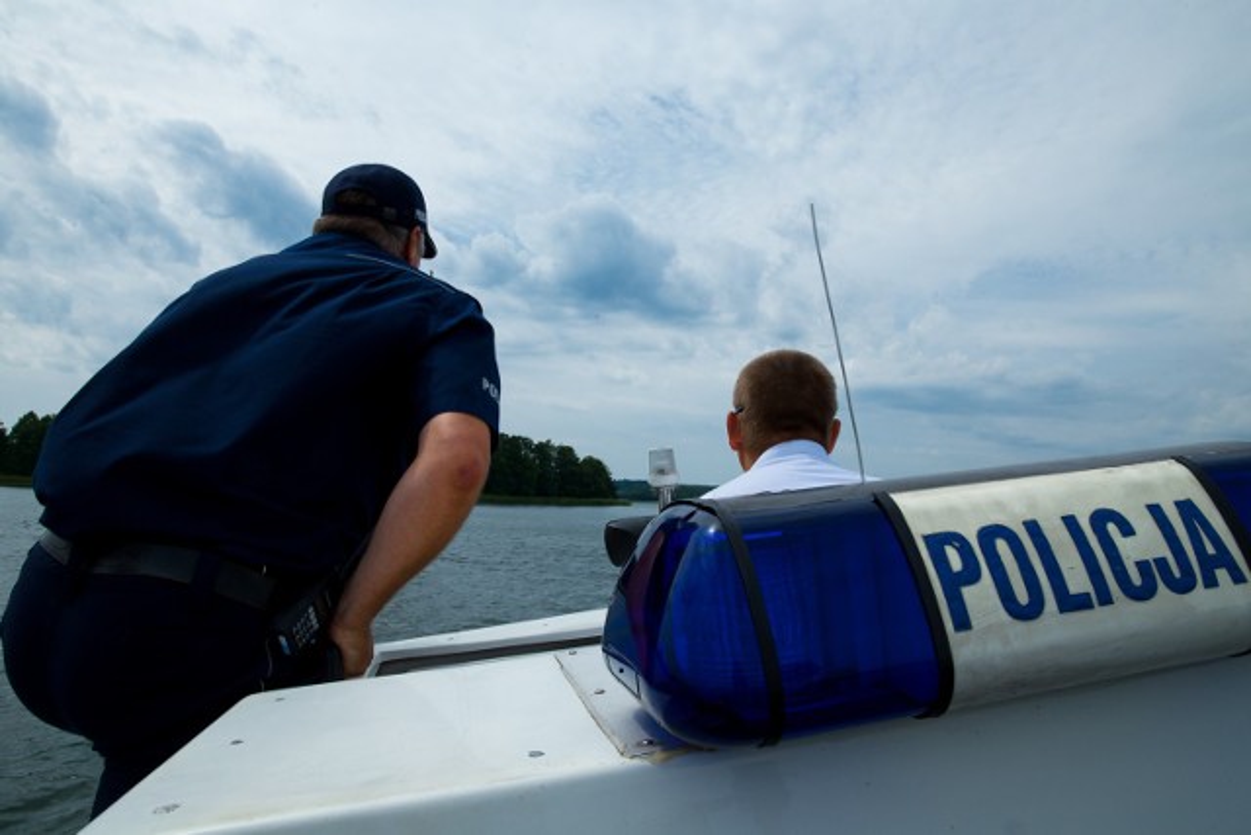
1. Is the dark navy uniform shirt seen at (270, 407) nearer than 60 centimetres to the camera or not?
no
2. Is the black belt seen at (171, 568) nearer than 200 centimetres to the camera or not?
yes
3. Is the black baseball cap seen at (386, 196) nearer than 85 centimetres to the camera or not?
no
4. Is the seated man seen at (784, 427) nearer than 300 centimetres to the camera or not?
yes
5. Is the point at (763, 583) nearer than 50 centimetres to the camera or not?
no
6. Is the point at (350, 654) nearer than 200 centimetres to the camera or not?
yes
